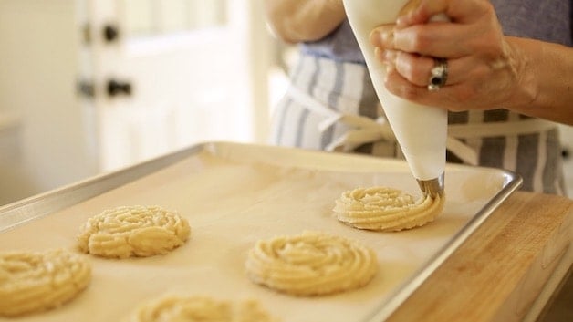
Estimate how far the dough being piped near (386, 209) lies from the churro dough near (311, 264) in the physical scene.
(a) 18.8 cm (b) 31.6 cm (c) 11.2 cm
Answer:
c
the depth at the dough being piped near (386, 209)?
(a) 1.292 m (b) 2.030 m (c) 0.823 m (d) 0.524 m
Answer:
c
